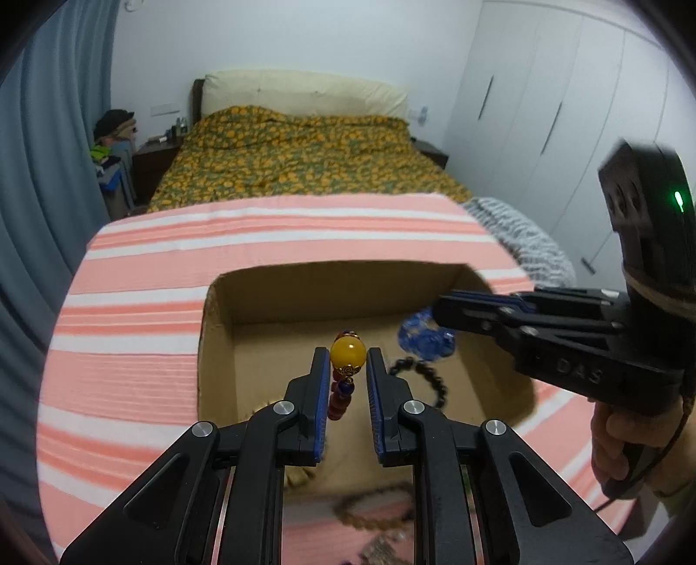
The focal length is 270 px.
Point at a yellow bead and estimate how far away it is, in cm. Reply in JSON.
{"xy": [346, 352], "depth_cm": 11.6}
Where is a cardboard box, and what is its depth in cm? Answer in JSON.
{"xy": [266, 318], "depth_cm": 29.4}
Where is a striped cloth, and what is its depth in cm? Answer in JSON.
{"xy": [158, 281], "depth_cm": 32.2}
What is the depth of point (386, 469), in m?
0.215
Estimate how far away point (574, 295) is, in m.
0.120
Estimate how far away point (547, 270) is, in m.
0.680
